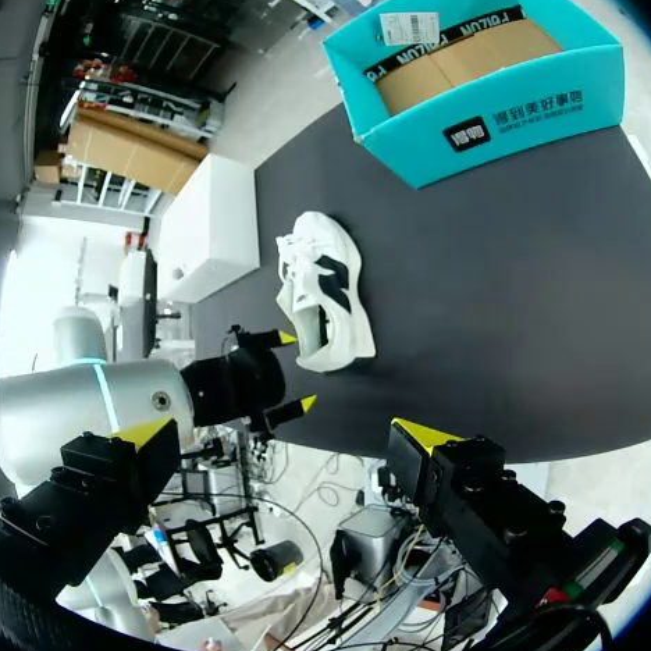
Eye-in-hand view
the shoe width across - 13.3 centimeters.
the teal shoebox observed depth - 27.9 centimeters.
estimated 3D distance, the teal shoebox at column 415, row 137 to the shoe at column 319, row 259 - 24.2 centimeters.
